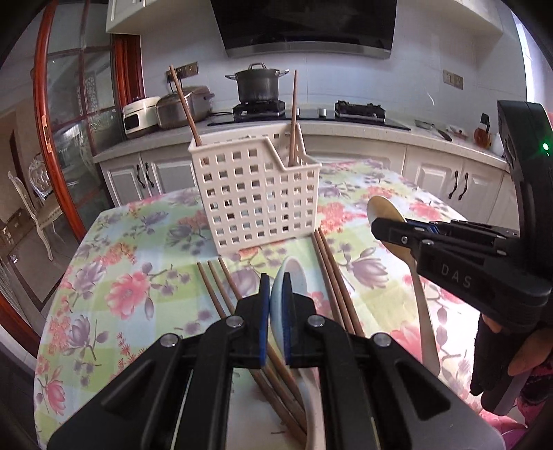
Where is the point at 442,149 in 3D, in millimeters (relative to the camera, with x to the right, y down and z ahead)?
(617, -289, 567)

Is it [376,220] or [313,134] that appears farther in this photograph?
[313,134]

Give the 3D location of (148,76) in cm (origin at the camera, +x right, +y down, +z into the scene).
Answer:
(-93.2, -110.3, 105.4)

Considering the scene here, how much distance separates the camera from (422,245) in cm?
9.7

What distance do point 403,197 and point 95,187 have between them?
161.7 cm

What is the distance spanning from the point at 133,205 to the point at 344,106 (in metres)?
0.860

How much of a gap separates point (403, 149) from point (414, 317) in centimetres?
66.3

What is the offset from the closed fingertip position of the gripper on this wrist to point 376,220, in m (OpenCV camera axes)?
(0.084, -0.041, 0.034)

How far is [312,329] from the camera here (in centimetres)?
7.0

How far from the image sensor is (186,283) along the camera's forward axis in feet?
0.802

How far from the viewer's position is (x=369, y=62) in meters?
0.859

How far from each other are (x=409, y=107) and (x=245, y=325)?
144.0 centimetres

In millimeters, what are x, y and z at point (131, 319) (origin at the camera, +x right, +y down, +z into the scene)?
(-172, 109, 195)

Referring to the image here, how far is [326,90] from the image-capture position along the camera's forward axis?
1.027 m

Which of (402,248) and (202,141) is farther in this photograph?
(202,141)

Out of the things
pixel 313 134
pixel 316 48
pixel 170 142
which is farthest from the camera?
pixel 316 48

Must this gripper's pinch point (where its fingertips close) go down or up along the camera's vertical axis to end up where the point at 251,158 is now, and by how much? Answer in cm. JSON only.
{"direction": "up", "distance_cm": 10.8}

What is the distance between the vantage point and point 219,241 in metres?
0.267

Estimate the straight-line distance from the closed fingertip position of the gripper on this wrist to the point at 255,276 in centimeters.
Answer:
12.6

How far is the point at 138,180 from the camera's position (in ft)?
2.969

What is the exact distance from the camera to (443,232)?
5.04 inches

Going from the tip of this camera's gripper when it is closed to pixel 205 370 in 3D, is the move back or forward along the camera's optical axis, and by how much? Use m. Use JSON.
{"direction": "back", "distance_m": 0.082}

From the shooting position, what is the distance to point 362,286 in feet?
0.748

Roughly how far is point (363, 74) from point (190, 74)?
1077mm

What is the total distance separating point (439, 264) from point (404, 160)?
0.744 m

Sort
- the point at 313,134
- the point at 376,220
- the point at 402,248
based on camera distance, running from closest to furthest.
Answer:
the point at 402,248, the point at 376,220, the point at 313,134

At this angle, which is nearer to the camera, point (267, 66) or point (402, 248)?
point (402, 248)
